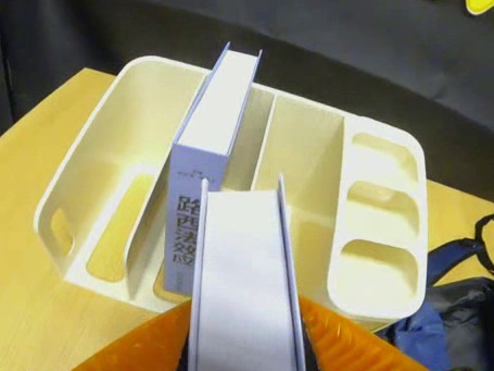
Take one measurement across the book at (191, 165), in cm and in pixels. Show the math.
Real size: about 3.2 cm
Edges: (169, 159), (224, 175)
Apparent size = sqrt((224 - 169)^2 + (175 - 159)^2) = 57 px
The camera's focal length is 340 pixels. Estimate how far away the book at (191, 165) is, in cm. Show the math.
Distance from the camera = focal length * real size / apparent size = 340 * 3.2 / 57 = 19.1 cm
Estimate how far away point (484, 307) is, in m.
0.348
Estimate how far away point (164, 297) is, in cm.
32.1
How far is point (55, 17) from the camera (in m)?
0.530
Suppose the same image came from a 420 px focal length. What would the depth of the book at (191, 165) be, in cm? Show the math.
Distance from the camera = focal length * real size / apparent size = 420 * 3.2 / 57 = 23.6 cm
